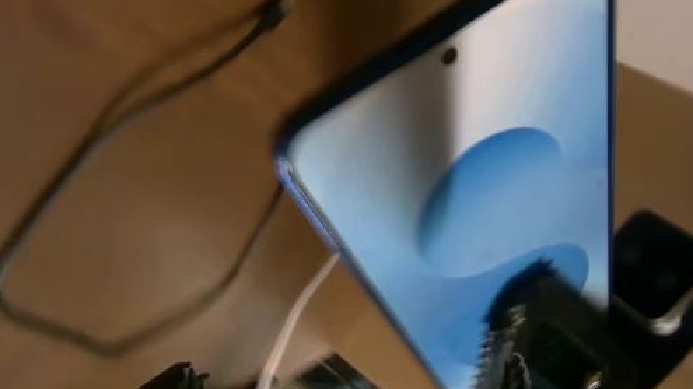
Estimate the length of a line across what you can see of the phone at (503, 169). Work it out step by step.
True size: about 7.7 cm
Edges: (357, 276), (612, 91)
Size in pixels = sqrt((612 - 357)^2 + (276 - 91)^2) = 315 px
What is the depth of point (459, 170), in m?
0.104
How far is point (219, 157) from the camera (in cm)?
32.8
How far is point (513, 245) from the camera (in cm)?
13.0
